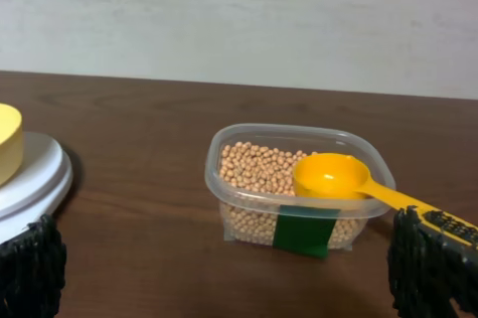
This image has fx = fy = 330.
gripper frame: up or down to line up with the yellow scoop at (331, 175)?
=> down
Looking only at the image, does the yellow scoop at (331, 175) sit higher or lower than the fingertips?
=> higher
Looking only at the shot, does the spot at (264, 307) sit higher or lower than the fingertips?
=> lower
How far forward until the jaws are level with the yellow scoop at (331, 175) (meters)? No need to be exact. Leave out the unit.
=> 0.20
